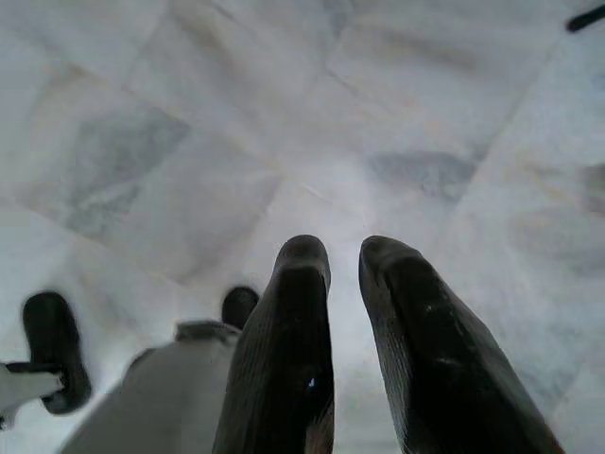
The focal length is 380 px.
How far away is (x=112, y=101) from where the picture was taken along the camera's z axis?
671 millimetres

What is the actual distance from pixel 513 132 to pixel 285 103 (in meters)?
0.427

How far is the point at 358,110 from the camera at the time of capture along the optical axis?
68.3 cm

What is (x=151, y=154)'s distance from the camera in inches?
26.19

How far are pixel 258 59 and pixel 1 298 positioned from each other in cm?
60.6

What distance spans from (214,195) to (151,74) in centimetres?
24.5

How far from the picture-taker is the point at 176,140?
26.29 inches

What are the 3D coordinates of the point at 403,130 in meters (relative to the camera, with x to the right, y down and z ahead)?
(0.184, -0.169, 0.687)

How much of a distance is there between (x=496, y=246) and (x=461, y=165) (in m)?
0.161

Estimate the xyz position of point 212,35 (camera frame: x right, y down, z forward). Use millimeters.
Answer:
(-160, -339, 678)

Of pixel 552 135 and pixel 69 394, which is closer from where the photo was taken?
pixel 69 394

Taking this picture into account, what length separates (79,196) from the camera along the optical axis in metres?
0.658

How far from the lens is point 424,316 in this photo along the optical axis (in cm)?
6.3

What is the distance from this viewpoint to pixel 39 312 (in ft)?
2.025

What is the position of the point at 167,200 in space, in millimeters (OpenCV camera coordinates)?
(-233, -40, 661)

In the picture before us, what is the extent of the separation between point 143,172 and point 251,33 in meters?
0.315

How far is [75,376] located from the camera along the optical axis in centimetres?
61.7

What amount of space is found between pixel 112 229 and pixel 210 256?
175 mm

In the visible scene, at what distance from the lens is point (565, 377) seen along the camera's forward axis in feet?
2.249
